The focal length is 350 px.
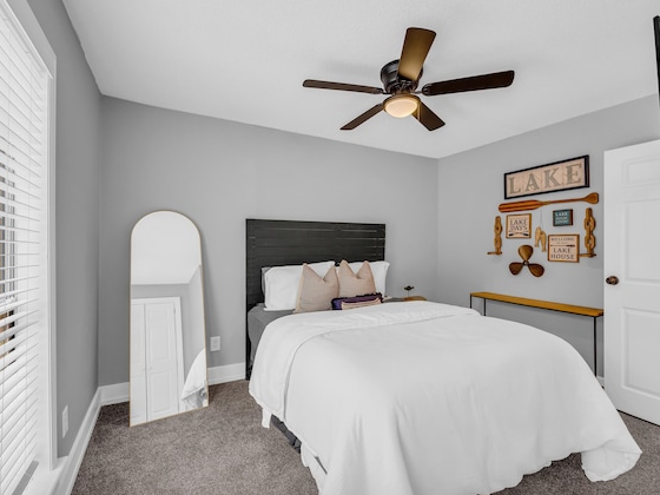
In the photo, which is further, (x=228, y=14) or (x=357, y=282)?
(x=357, y=282)

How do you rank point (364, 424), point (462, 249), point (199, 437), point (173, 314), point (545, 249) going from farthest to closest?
point (462, 249) > point (545, 249) > point (173, 314) > point (199, 437) > point (364, 424)

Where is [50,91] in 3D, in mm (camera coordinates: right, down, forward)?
(-1229, -686, 1554)

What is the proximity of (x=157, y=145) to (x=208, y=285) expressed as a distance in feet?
4.27

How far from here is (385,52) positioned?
2.17 metres

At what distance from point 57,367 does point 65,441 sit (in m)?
0.44

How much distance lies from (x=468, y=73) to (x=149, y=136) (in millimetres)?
2590

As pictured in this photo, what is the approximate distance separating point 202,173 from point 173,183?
10.2 inches

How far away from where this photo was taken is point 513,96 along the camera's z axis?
110 inches

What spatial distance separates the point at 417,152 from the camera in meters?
4.40

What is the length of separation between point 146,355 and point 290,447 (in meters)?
1.33

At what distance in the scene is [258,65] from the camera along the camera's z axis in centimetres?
235

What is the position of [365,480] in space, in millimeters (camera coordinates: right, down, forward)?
(147, 947, 1428)

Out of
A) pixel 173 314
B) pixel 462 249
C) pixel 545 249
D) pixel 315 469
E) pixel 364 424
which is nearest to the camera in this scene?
pixel 364 424

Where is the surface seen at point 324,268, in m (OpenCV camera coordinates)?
(-0.05, 0.20, 3.37)

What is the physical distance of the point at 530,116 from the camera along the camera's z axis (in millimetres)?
3211

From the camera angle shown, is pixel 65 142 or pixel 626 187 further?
pixel 626 187

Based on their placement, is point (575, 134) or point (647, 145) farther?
point (575, 134)

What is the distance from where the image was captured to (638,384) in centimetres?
262

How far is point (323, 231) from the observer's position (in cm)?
374

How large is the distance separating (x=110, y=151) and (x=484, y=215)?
12.6 feet

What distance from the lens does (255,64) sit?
2.33 m

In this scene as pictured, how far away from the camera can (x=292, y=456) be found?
6.91 feet
